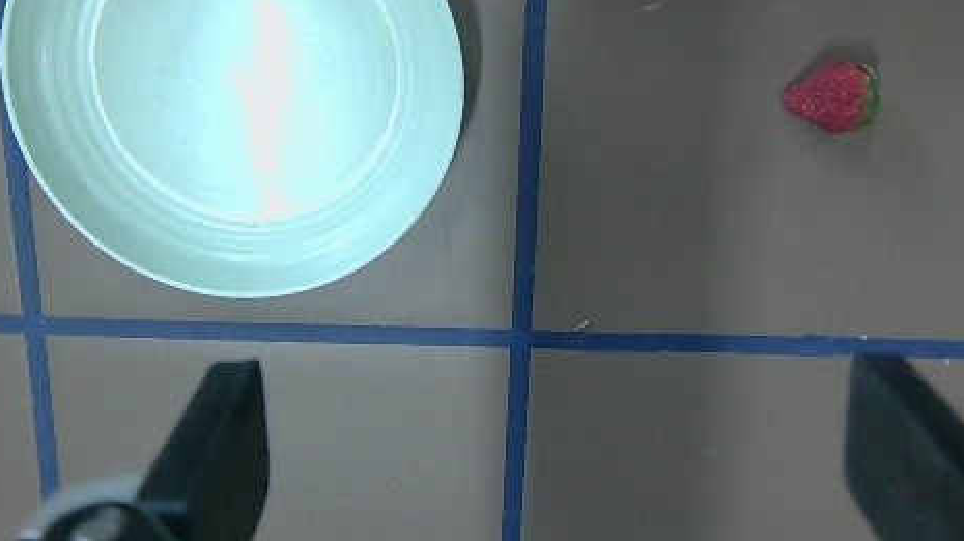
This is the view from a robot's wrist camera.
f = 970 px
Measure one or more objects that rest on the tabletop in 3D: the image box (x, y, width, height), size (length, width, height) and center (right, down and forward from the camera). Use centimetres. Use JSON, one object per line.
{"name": "red strawberry", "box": [782, 62, 97, 73], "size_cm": [3.6, 2.7, 2.9], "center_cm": [15.3, -7.6, 41.5]}

